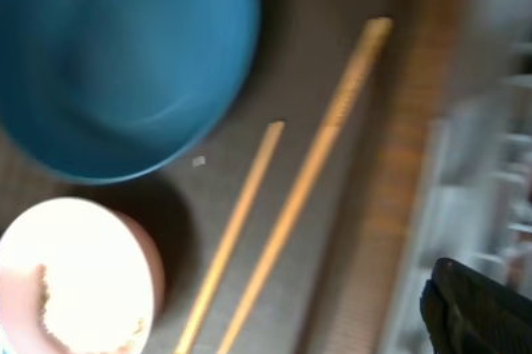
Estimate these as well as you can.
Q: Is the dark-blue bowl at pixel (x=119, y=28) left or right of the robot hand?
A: Left
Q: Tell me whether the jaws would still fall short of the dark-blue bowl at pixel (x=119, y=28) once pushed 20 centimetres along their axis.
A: Yep
